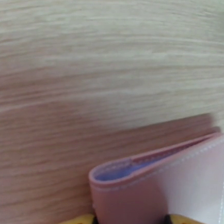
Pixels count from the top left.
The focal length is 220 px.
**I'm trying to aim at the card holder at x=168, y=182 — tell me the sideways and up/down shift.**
1.4 cm to the right, 2.1 cm up

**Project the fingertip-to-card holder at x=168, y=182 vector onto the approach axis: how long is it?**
0.6 cm

